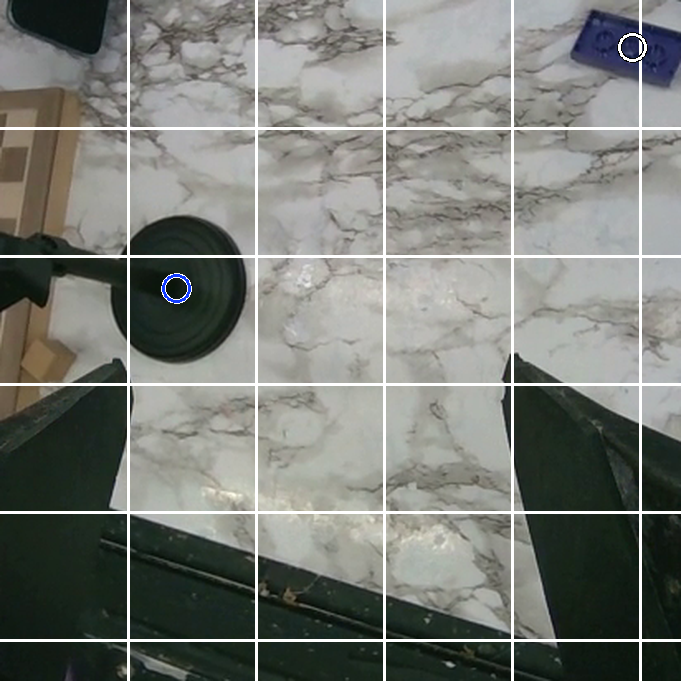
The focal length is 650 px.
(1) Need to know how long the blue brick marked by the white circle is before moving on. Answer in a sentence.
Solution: The object referred to as the blue brick marked by the white circle is roughly 2.5 inches long.
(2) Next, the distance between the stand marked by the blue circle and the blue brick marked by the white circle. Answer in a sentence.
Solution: Going straight from the stand marked by the blue circle to the blue brick marked by the white circle covers 13.9 inches.
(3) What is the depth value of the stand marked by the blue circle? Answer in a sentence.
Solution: The distance between the lens and the stand marked by the blue circle is 19.1 inches.
